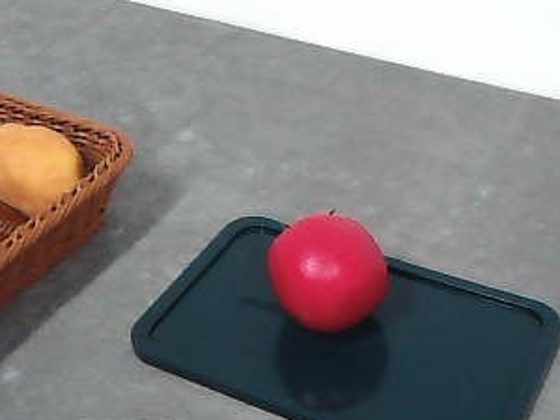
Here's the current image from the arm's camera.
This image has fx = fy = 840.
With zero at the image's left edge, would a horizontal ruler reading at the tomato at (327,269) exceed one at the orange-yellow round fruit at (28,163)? yes
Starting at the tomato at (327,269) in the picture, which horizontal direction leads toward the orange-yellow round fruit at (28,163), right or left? left
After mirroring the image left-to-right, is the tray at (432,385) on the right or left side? left
